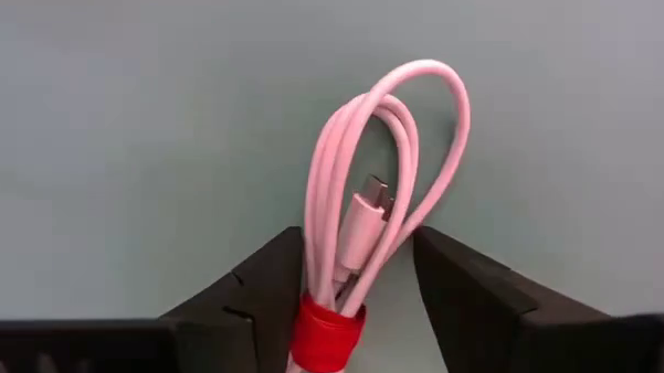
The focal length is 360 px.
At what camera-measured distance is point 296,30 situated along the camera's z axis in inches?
4.21

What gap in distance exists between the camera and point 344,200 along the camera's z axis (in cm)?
10.4

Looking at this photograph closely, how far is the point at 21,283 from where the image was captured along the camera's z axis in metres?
0.13

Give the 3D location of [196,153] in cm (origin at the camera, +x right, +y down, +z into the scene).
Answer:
(-4.4, -1.1, 11.6)

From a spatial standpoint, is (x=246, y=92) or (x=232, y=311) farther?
(x=246, y=92)

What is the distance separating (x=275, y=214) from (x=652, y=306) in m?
0.12

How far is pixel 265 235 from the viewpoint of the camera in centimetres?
11.7

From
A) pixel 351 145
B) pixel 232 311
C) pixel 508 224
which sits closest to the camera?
pixel 232 311

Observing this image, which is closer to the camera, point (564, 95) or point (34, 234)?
point (564, 95)

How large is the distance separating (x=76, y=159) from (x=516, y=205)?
0.470 ft

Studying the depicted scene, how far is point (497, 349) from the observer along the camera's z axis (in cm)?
6.3

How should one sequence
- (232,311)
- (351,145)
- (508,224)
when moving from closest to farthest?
(232,311) → (351,145) → (508,224)

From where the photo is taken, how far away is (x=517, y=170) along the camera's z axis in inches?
4.18

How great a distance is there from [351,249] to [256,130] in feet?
0.16

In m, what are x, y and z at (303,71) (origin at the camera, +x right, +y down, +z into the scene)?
(-0.009, -0.035, 0.109)

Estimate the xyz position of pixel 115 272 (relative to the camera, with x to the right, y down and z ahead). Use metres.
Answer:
(-0.076, 0.030, 0.125)

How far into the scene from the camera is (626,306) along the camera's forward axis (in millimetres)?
108

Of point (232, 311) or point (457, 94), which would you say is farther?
point (457, 94)

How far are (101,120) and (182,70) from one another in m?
0.03

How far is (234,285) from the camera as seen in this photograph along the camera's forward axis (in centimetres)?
6.8

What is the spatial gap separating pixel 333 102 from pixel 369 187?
0.03 metres

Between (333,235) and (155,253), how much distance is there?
0.07 meters

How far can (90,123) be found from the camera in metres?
0.12
